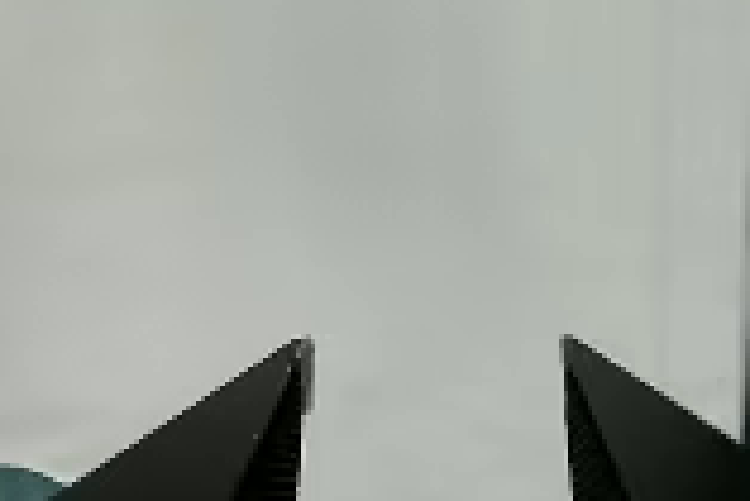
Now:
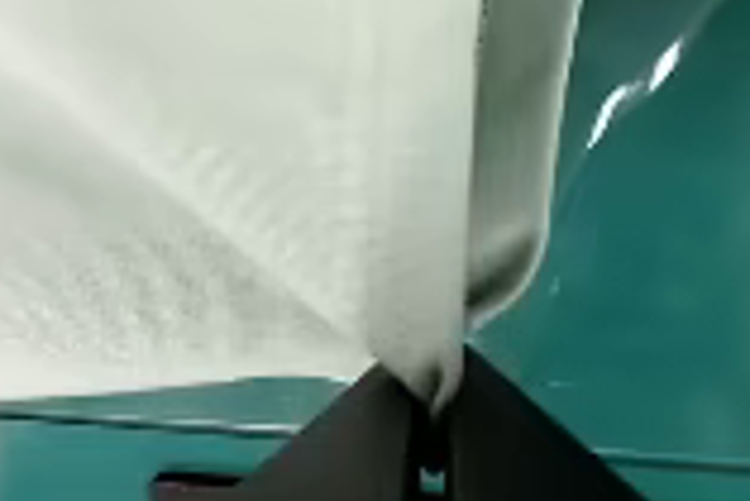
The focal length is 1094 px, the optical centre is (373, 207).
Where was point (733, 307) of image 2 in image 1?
out of view
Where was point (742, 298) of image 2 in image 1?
out of view
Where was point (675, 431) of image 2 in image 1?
out of view
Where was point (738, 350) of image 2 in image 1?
out of view
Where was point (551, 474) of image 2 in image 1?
on the gripper
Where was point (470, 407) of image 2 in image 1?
on the gripper
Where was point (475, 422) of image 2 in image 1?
on the gripper
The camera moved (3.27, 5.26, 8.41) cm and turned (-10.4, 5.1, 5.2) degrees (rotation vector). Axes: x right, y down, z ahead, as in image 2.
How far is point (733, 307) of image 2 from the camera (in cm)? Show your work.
Match in image 1: out of view, so can't triangulate
Estimated depth ≈ 27.5 cm
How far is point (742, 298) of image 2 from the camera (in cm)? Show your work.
Match in image 1: out of view, so can't triangulate
Estimated depth ≈ 27.2 cm
